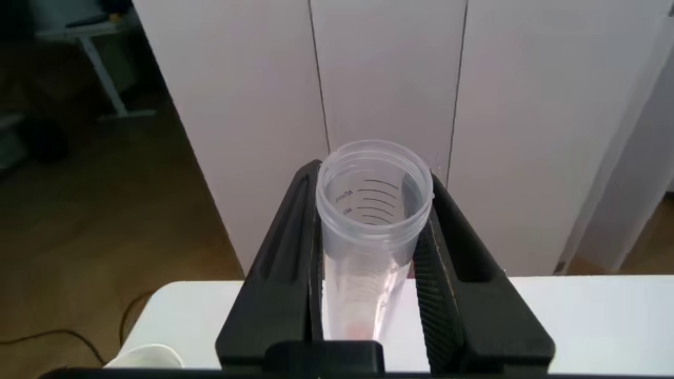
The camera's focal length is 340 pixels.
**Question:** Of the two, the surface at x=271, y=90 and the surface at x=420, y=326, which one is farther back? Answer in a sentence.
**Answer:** Out of the surface at x=271, y=90 and the surface at x=420, y=326, the one further from the camera is the surface at x=271, y=90.

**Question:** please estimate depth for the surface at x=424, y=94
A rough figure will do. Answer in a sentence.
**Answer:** The distance from the camera to the surface at x=424, y=94 comes out to 99 cm.

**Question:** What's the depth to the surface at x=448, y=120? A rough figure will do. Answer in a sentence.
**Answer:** The range from the camera to the surface at x=448, y=120 is 104 cm.

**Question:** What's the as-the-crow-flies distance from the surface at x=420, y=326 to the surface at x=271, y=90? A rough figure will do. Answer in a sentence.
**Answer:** distance from the surface at x=420, y=326 to the surface at x=271, y=90 is roughly 77 cm

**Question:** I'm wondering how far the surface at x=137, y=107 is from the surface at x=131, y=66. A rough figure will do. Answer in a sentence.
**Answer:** As the crow flies, the surface at x=131, y=66 to the surface at x=137, y=107 is 40 cm.

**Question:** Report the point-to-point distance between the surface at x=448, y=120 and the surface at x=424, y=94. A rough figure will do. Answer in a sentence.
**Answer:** The surface at x=424, y=94 lies at a distance from the surface at x=448, y=120 of about 12 cm.

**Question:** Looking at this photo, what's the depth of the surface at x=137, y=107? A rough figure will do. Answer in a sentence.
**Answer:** From where the picture was taken, the surface at x=137, y=107 is about 309 cm away.

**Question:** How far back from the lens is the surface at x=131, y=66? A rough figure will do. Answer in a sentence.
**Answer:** Looking through the camera, the surface at x=131, y=66 is about 312 cm away.

